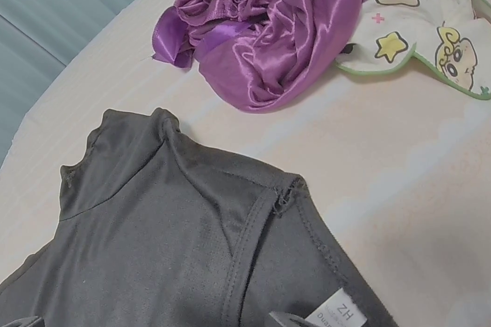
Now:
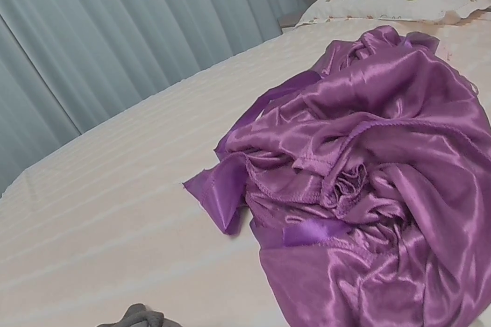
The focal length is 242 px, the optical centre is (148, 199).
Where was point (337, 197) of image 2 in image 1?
[236, 8]
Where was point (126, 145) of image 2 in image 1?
[107, 53]
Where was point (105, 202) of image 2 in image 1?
[97, 95]
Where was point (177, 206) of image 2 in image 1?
[148, 71]
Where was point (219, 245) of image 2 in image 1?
[177, 79]
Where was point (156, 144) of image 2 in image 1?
[131, 41]
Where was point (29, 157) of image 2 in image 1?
[26, 104]
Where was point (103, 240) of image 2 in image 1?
[99, 117]
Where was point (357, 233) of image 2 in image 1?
[255, 26]
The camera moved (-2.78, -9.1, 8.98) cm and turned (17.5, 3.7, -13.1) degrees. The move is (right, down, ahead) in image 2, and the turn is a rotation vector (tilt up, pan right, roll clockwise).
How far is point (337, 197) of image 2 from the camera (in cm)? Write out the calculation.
In image 1: (236, 8)
Lens distortion: too large to triangulate
Depth by eye ≈ 13.8 cm
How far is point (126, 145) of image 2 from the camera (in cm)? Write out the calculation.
In image 1: (107, 53)
Lens distortion: too large to triangulate
Depth by eye ≈ 62.0 cm
